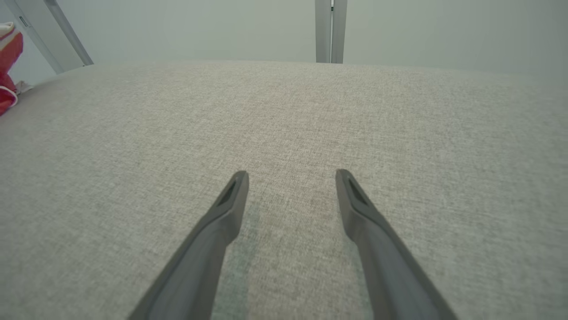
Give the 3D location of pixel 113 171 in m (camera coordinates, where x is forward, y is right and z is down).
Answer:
(0.151, -0.119, 0.009)

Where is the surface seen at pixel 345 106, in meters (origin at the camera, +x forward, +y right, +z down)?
(0.182, 0.051, -0.043)

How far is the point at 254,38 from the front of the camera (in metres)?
0.614

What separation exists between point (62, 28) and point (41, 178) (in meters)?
1.085

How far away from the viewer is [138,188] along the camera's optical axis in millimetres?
136

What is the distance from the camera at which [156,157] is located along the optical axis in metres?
0.156

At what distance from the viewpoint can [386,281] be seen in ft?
0.197

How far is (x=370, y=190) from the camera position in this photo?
0.117 metres

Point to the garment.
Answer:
(8, 53)

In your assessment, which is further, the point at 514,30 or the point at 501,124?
the point at 514,30

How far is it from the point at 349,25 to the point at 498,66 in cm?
34.4

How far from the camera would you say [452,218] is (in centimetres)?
10.1

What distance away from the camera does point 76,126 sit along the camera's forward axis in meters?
0.210

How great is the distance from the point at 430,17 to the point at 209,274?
620 mm

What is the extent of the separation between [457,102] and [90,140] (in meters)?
0.313

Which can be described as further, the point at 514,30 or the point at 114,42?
the point at 114,42

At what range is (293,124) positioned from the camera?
0.550ft

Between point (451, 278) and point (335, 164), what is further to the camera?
point (335, 164)
